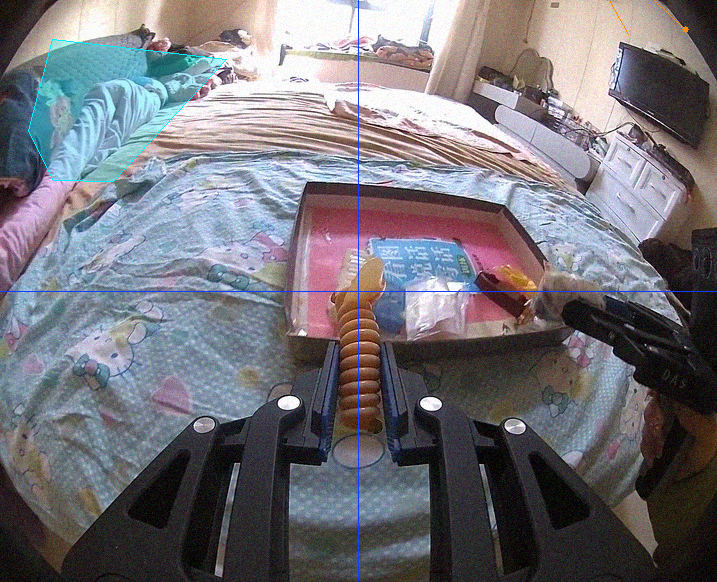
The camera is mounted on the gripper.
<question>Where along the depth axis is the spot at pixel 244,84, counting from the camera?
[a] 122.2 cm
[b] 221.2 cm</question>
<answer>a</answer>
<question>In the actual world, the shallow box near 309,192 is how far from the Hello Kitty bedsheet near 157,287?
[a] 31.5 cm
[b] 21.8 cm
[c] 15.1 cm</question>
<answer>b</answer>
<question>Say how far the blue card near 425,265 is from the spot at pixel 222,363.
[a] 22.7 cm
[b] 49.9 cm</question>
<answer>a</answer>
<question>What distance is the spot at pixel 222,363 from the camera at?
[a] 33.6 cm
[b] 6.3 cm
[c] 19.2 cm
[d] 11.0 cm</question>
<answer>c</answer>
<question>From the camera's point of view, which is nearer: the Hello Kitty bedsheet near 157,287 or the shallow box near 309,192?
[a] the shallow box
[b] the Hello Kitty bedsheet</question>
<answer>b</answer>
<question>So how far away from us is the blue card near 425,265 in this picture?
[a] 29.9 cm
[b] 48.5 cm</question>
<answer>a</answer>
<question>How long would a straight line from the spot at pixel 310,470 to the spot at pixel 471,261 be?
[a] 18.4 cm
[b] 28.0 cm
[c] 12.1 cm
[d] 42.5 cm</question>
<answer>b</answer>
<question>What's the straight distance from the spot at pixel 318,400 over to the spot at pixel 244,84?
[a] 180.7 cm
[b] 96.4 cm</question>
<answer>a</answer>
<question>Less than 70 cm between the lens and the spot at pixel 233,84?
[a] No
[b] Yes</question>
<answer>a</answer>
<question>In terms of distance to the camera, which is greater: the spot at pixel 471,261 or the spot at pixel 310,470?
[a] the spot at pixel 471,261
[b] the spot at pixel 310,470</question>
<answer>a</answer>
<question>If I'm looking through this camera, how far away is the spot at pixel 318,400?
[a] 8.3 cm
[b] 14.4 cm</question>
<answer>a</answer>
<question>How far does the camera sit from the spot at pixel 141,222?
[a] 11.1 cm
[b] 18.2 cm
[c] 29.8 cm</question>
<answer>c</answer>
